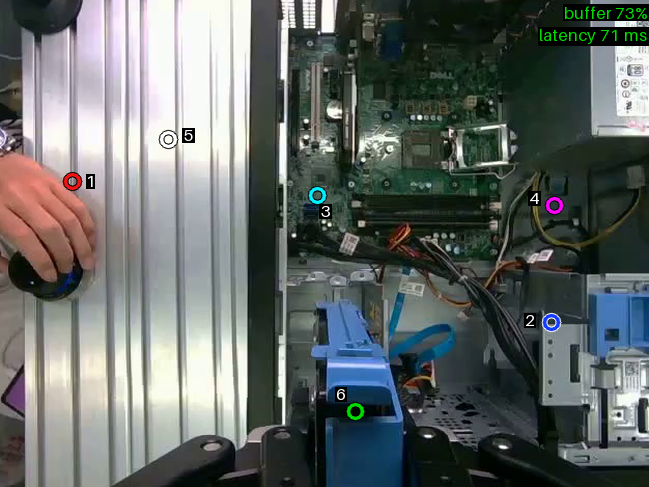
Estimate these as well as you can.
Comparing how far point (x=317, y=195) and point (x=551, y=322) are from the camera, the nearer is point (x=551, y=322).
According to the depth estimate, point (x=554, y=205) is 18.3 inches from the camera.
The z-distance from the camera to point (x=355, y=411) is 4.5 inches.
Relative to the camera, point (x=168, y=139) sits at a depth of 18.2 inches.
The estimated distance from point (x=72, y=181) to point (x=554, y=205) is 21.5 inches.
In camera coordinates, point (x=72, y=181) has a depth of 18.1 inches.
